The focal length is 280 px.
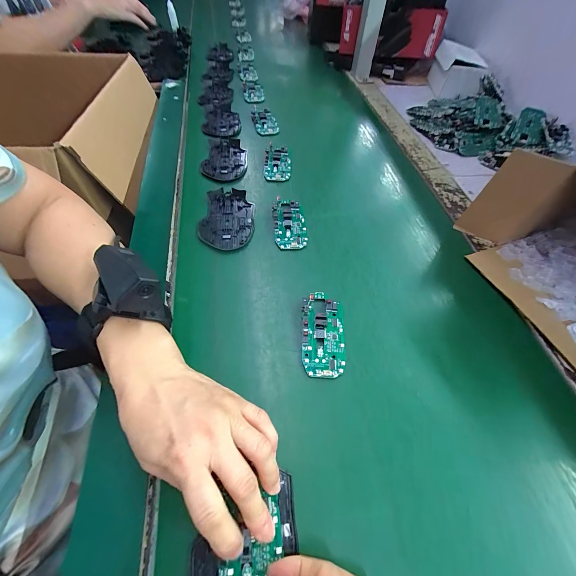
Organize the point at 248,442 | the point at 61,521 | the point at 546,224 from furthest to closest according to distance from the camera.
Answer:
the point at 546,224 → the point at 61,521 → the point at 248,442

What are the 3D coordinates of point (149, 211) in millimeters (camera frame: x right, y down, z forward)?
(-194, -106, 389)

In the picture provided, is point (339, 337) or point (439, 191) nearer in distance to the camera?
point (339, 337)

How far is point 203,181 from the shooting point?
1.396 ft

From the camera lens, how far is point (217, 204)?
399mm

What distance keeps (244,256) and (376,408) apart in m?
0.230

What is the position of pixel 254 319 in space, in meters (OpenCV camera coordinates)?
(-0.038, 0.036, 0.313)

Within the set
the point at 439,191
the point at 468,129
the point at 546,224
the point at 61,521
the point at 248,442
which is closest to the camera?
the point at 248,442

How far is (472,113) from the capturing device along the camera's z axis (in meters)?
0.512

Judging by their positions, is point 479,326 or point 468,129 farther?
point 468,129

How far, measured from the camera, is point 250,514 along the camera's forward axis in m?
0.192

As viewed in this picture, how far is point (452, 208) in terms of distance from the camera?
42.5cm

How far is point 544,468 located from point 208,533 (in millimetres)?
282

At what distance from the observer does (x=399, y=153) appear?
1.656 ft

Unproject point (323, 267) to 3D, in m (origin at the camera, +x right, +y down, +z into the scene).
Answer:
(0.045, -0.026, 0.353)

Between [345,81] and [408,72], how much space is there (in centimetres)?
14.5

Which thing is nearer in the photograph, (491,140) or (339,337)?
(339,337)

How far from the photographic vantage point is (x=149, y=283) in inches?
7.98

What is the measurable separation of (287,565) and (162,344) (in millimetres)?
181

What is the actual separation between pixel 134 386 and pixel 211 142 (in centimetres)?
41.5

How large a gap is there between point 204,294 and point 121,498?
19.4 centimetres

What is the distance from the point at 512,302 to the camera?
334 mm

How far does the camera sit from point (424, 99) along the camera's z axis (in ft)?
2.063
